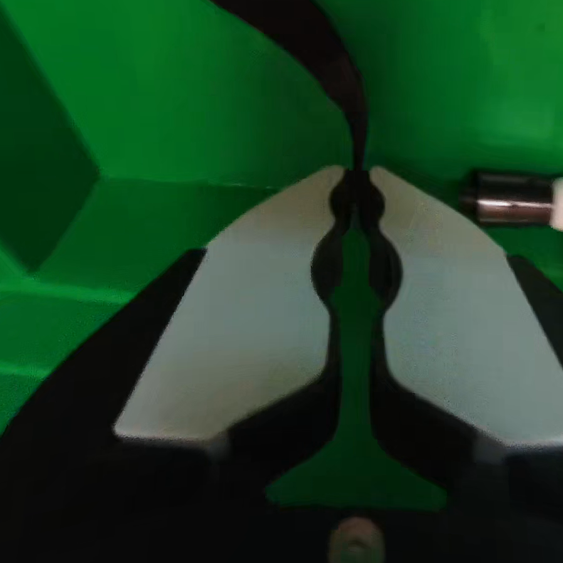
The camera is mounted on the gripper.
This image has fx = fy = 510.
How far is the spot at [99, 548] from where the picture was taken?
5.9 cm.
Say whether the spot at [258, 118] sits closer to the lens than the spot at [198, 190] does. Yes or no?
Yes.
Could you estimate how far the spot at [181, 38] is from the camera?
14.1 cm.
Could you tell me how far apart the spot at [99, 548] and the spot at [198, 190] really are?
14.4 cm.
